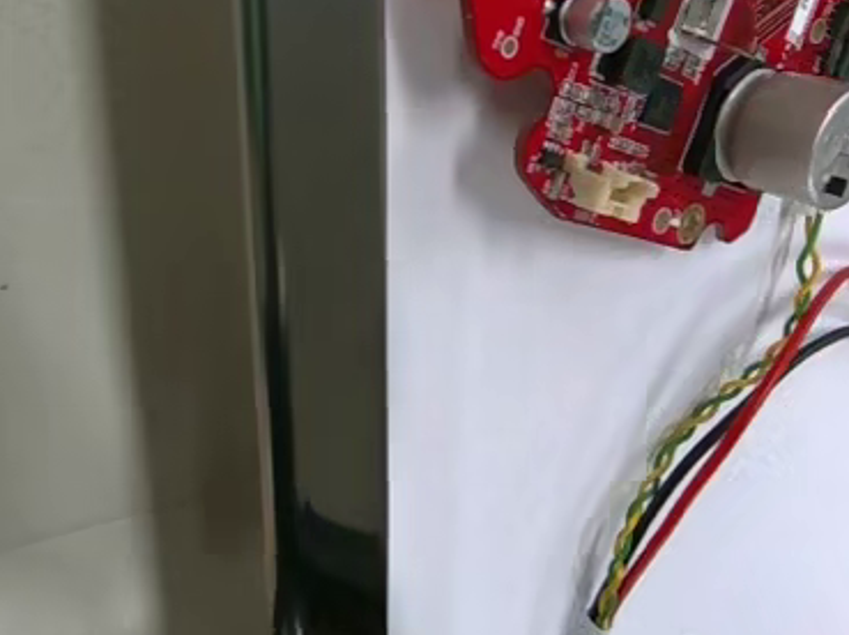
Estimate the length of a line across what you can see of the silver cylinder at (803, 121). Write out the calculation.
True size: about 1.6 cm
Edge pixels: (782, 195), (816, 76)
Size in the image = sqrt((816 - 782)^2 + (195 - 76)^2) = 124 px
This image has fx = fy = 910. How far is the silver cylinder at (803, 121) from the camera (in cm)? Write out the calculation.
Depth = focal length * true size / size in the image = 910 * 1.6 / 124 = 11.7 cm
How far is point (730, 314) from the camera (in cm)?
15.1
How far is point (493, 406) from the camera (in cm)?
13.2
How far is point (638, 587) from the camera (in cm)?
16.2
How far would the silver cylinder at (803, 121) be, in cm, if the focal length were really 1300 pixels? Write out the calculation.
Depth = focal length * true size / size in the image = 1300 * 1.6 / 124 = 16.8 cm
